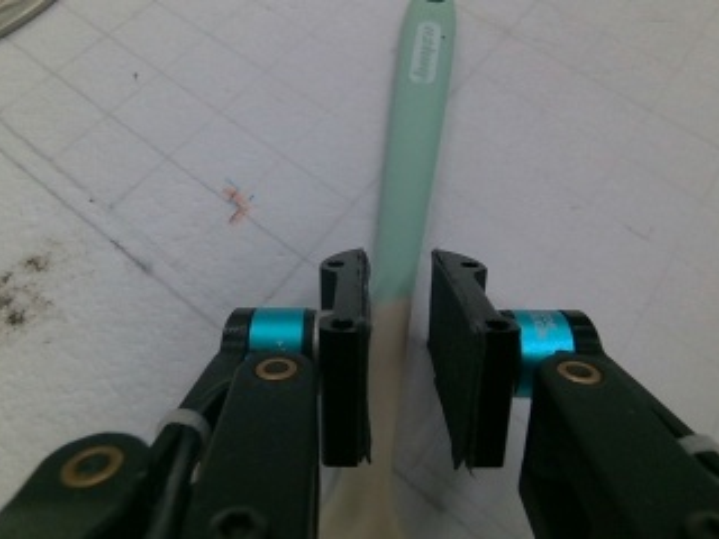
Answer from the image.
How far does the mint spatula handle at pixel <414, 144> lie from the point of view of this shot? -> Approximately 13.1 centimeters.
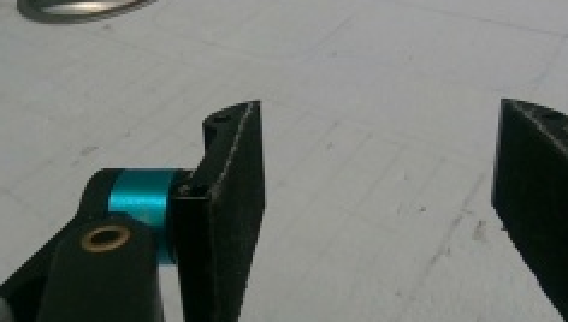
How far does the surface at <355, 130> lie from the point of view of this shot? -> Approximately 26.3 centimeters.
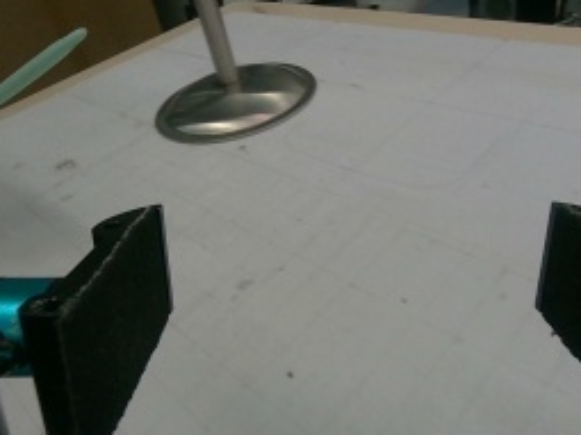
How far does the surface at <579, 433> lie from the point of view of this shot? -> Approximately 17.1 centimeters.
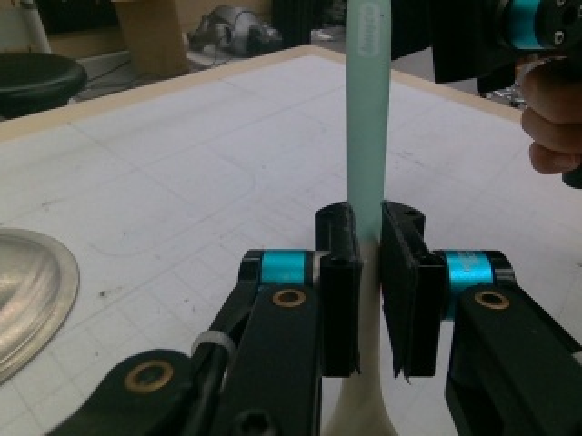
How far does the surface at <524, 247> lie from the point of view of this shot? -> Approximately 29.9 centimeters.
